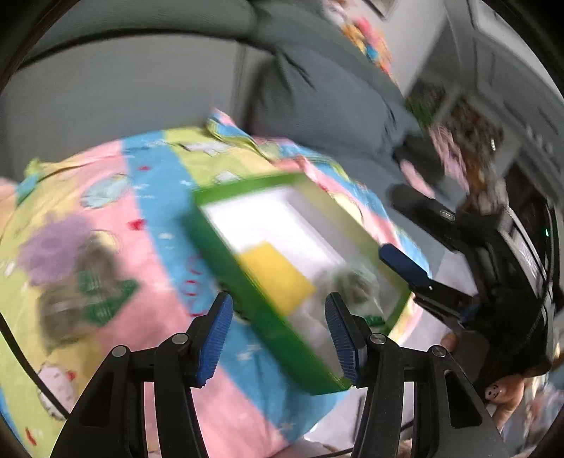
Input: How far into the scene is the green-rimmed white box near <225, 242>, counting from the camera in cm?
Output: 20.7
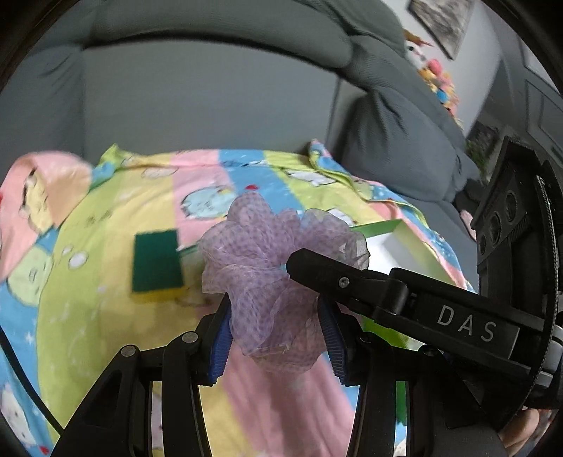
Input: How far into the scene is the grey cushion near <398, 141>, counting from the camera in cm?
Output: 51.3
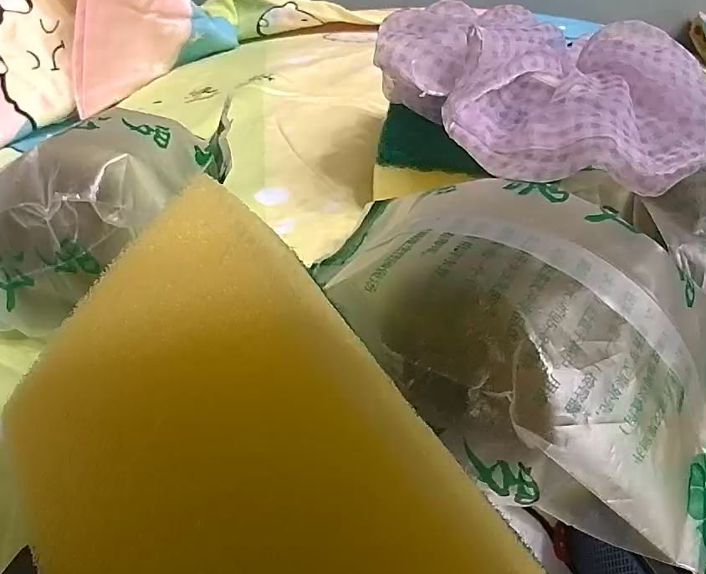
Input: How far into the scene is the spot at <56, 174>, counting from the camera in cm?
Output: 10.4
